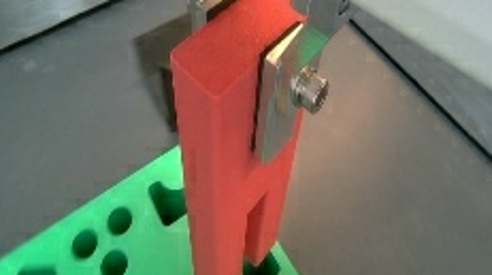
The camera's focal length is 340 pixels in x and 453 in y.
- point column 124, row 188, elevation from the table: 0.049m
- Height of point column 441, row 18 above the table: 0.256m
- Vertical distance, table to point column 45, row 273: 0.039m
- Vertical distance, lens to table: 0.295m
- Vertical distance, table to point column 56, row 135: 0.000m
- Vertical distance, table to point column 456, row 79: 0.025m
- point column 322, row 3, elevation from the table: 0.239m
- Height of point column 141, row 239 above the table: 0.049m
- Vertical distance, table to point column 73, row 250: 0.046m
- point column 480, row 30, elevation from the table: 0.257m
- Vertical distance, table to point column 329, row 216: 0.000m
